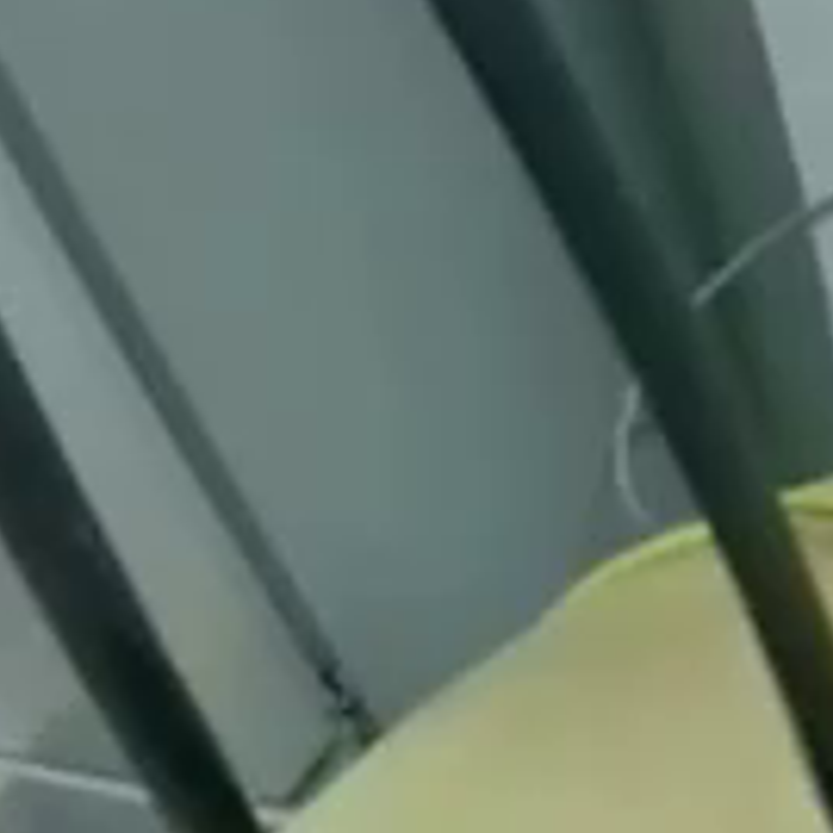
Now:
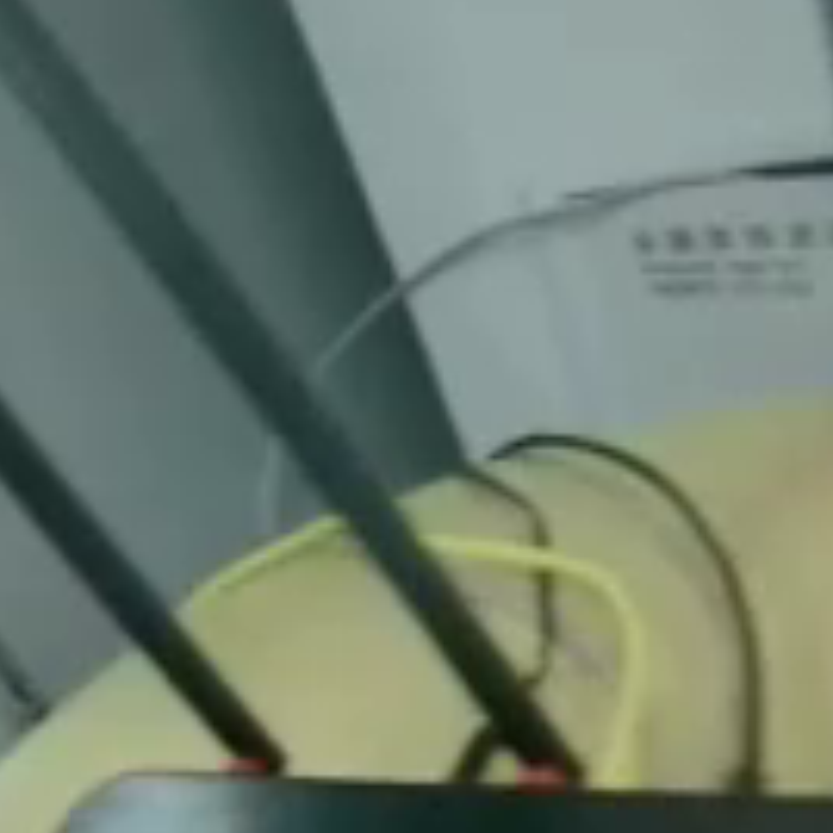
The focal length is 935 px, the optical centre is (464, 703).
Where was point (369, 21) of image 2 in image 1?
out of view
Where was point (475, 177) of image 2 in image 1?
out of view
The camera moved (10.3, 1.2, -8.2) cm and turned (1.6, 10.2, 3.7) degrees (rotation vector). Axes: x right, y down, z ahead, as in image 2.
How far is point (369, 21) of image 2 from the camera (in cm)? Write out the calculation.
In image 1: out of view, so can't triangulate
Depth by eye ≈ 39.0 cm
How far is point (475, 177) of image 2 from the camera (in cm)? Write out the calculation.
In image 1: out of view, so can't triangulate
Depth by eye ≈ 42.6 cm
